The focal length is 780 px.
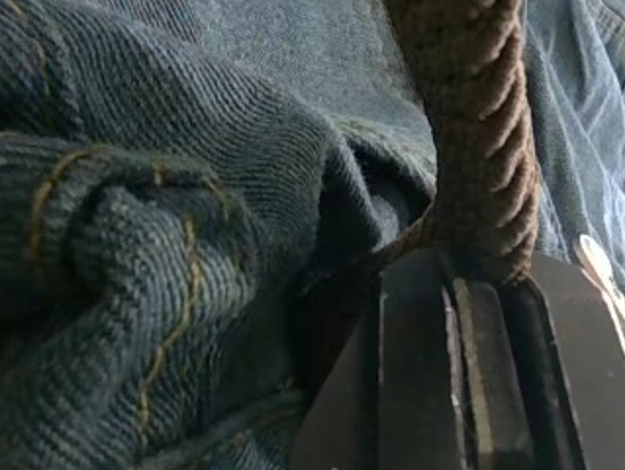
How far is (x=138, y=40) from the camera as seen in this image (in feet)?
0.291

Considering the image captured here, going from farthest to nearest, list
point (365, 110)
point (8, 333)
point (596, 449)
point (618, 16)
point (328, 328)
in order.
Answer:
point (618, 16)
point (365, 110)
point (328, 328)
point (8, 333)
point (596, 449)

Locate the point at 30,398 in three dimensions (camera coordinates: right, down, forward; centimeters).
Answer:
(-2.4, 1.4, 6.8)

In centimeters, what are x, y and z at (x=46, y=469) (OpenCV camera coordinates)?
(-2.2, 2.0, 6.7)

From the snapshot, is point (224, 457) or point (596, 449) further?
point (224, 457)

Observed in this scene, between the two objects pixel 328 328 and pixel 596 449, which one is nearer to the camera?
pixel 596 449

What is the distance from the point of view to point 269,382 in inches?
3.97

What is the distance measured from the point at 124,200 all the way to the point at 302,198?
0.035m

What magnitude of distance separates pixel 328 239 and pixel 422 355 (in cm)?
5.0

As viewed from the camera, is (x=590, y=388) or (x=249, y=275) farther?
(x=249, y=275)

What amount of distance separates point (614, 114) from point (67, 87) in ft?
1.129

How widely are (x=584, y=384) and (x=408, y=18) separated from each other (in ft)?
0.114

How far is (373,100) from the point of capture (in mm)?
181

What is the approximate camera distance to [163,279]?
0.232 ft

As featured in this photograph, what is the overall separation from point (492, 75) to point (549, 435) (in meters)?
0.031

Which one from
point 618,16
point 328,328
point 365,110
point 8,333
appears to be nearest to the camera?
point 8,333

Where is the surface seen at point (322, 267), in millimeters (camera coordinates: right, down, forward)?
(2, 5, 113)

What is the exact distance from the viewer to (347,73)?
6.92 inches

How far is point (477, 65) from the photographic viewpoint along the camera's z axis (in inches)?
2.60

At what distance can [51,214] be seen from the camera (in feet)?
0.228

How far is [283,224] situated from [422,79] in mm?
36

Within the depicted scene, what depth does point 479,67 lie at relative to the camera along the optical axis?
0.217 feet

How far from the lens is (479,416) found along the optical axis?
0.062m
